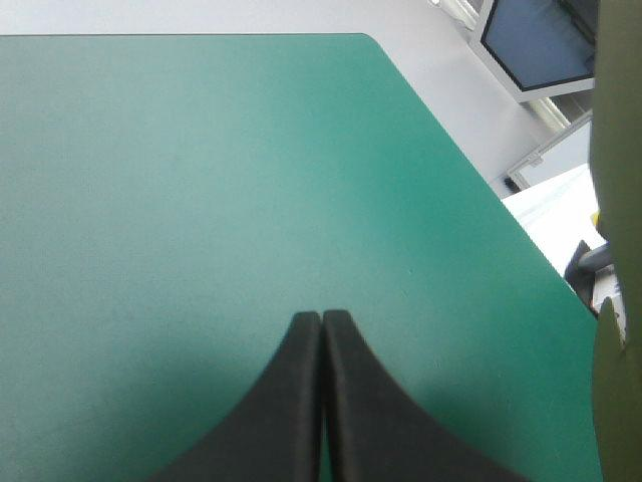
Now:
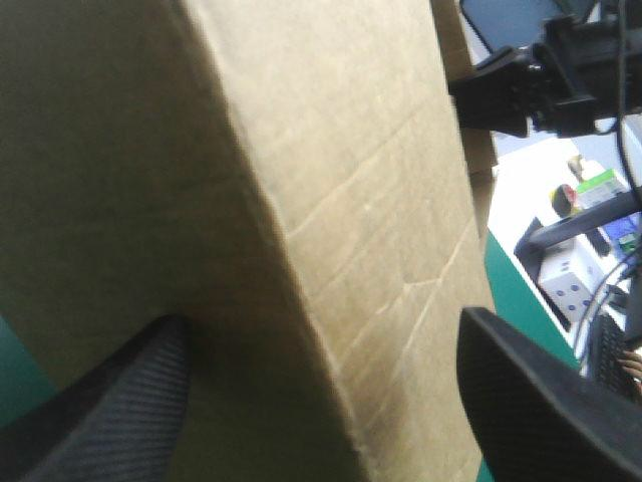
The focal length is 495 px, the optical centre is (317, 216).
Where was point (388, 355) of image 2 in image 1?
moved
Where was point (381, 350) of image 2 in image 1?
moved
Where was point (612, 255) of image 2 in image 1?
out of view
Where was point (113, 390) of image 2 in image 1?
on the gripper
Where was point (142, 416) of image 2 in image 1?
on the gripper
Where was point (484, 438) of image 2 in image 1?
on the gripper
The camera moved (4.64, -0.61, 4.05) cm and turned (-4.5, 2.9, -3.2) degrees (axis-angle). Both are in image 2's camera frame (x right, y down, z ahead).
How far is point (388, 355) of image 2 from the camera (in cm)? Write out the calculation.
Match in image 1: it moved, so can't triangulate
Depth by eye: about 14.0 cm
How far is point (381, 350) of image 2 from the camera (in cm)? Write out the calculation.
Match in image 1: it moved, so can't triangulate
Depth by eye: about 13.7 cm
